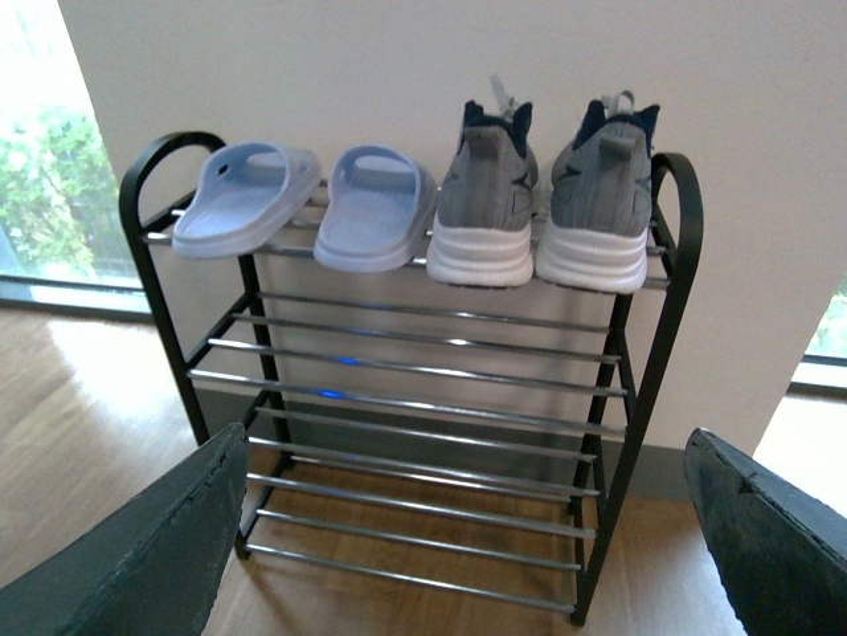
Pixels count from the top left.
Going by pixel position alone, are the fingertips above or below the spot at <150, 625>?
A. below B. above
B
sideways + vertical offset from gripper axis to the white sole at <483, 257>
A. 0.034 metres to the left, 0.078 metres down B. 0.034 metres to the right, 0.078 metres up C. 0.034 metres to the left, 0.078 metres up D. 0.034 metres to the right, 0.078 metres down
D
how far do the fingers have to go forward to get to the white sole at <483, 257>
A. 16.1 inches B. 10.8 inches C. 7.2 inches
B
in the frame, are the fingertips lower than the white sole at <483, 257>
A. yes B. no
A
